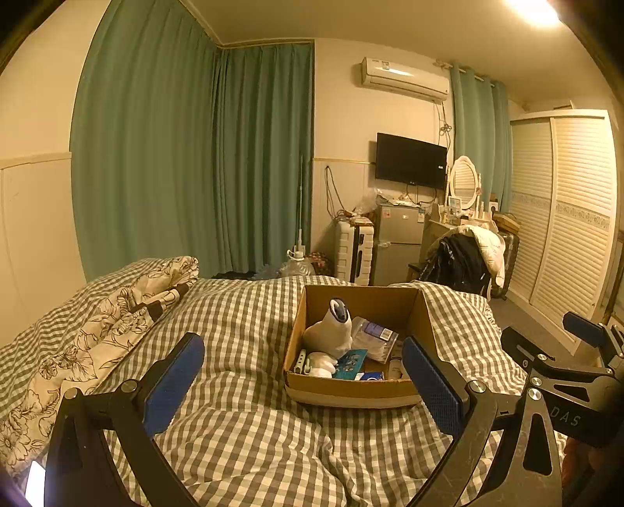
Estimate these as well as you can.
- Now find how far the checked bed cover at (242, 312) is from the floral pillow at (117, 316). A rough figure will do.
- ~297 mm
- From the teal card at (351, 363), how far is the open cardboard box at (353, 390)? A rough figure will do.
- I get 89 mm.
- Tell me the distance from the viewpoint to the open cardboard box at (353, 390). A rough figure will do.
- Roughly 282 mm from the viewpoint.
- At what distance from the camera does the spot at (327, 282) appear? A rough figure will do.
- I'd say 625 mm.
